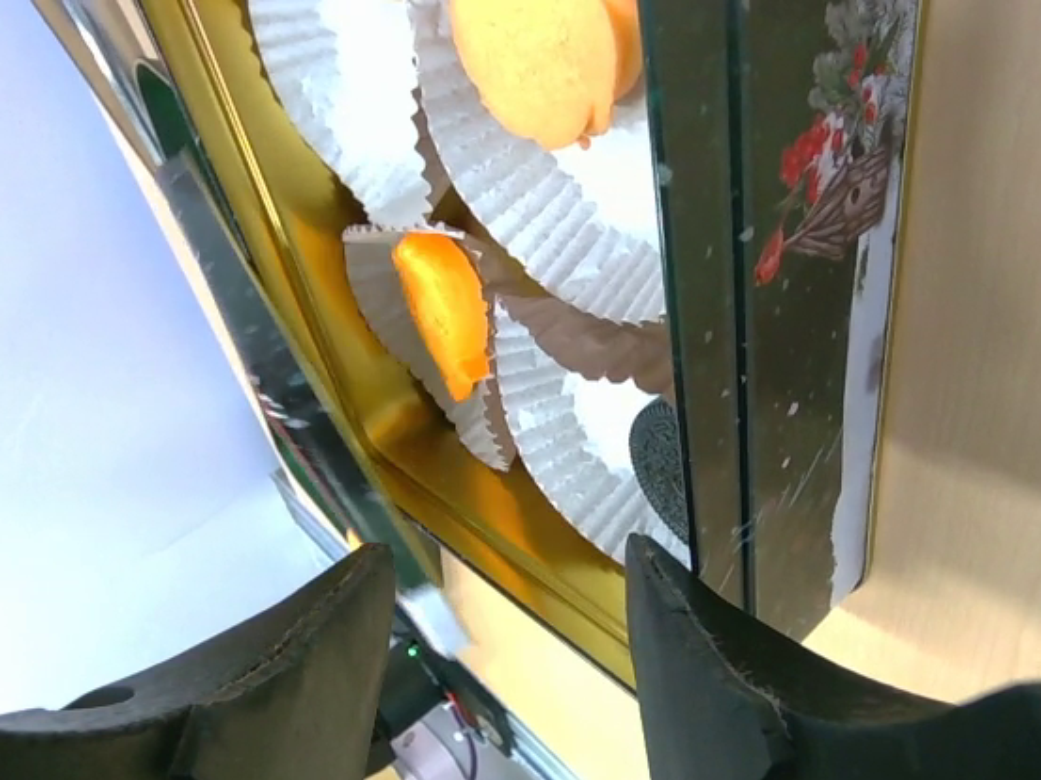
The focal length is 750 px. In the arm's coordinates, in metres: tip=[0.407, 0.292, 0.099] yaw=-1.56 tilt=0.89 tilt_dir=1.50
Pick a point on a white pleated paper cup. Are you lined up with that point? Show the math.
White pleated paper cup: pixel (571, 211)
Where the gripper would land if lowered vertically: (728, 406)
Gap right in the picture ~ -0.032 m
Gap up in the picture ~ 0.045 m
Picture right, in the arm's axes = (cos(yaw), sin(yaw)) = (cos(-1.56), sin(-1.56)) = (0.011, -1.000)
Picture up, in the arm's axes = (-sin(yaw), cos(yaw)) = (1.000, 0.011)
Move = gap right * picture right + gap up * picture up = -0.032 * (0.011, -1.000) + 0.045 * (1.000, 0.011) = (0.045, 0.032) m
New position = tip + move = (0.407, 0.292) + (0.045, 0.032) = (0.452, 0.324) m
Length of the move = sqrt(0.045**2 + 0.032**2) = 0.055 m
Lined up (within 0.02 m)? 0.055 >= 0.02, so no
